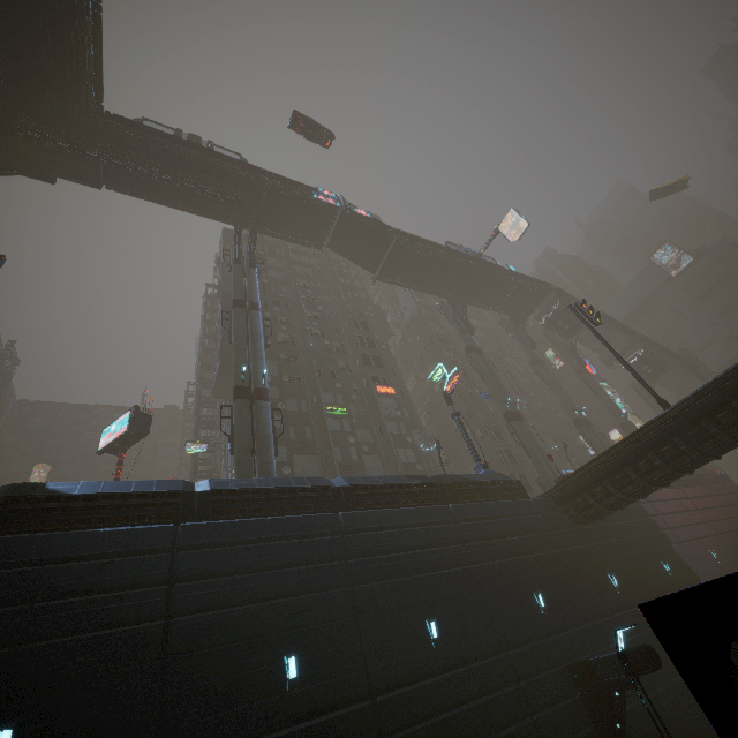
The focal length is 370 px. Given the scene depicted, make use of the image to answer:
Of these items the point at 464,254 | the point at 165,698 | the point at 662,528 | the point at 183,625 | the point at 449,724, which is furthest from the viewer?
the point at 464,254

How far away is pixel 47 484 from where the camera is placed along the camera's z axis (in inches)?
494

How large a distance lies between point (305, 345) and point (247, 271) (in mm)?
9240

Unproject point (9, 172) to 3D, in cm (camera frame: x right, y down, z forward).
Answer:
(-2542, -1391, 2611)

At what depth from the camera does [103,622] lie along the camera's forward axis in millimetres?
10141

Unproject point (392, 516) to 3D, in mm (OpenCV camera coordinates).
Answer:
(1049, 6524, 16375)

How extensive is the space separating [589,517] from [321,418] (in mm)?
20289

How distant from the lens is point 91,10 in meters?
23.2

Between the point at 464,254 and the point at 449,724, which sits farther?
the point at 464,254

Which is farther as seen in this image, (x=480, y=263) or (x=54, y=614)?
(x=480, y=263)

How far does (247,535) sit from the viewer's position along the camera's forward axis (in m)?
13.2

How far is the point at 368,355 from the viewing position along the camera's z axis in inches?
1614

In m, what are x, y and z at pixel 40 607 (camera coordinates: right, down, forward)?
(-8.74, 6.34, 9.83)

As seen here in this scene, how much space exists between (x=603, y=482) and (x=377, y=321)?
34.2 metres

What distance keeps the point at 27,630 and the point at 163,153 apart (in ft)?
104

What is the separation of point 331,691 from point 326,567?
3.46 metres

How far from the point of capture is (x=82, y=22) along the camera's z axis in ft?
76.0

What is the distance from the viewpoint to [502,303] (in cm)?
4722

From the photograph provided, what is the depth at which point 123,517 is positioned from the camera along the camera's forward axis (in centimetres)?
1267

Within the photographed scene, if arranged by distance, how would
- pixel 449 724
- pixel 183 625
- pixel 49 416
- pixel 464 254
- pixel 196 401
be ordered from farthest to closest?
pixel 49 416 → pixel 196 401 → pixel 464 254 → pixel 449 724 → pixel 183 625

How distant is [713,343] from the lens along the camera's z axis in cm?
7069

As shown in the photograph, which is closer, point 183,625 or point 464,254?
point 183,625

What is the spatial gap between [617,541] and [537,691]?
11624mm
